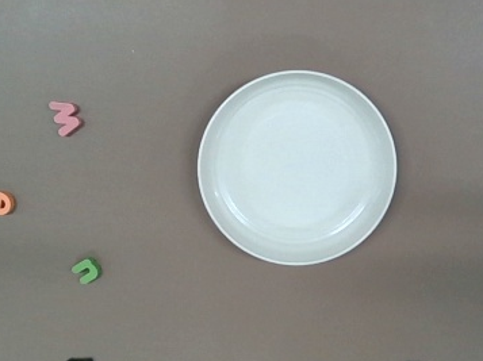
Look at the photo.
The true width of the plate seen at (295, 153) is 198 mm.
